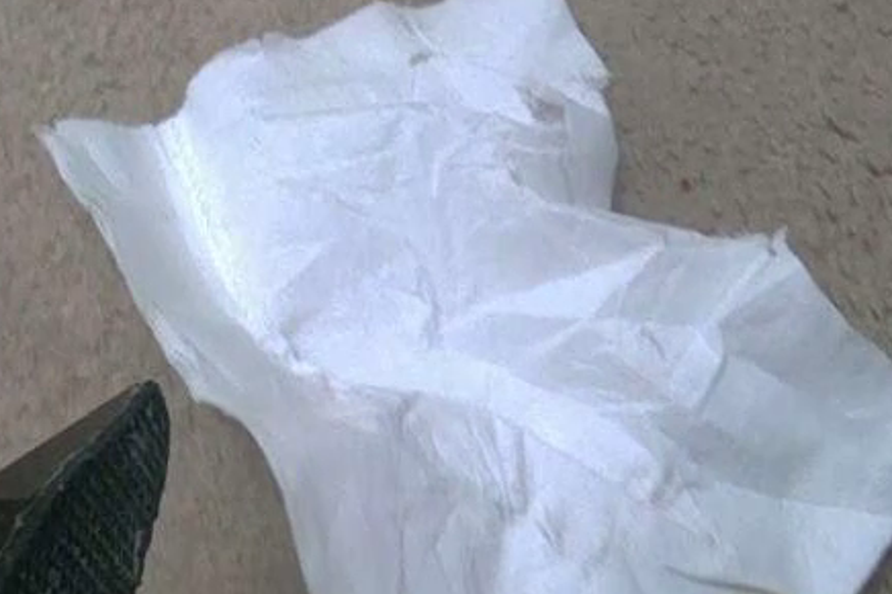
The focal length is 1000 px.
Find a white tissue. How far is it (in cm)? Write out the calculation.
Pixel: (516, 443)
Opposite edges: (291, 532), (815, 285)
Size in the image = √((815 − 291)² + (532 − 285)²) = 579 px
Physical size ≈ 10.2 cm
Depth = focal length × physical size ÷ size in the image = 1000 × 10.2 ÷ 579 = 17.6 cm
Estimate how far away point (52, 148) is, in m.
0.209
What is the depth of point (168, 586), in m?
0.171
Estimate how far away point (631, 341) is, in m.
0.183
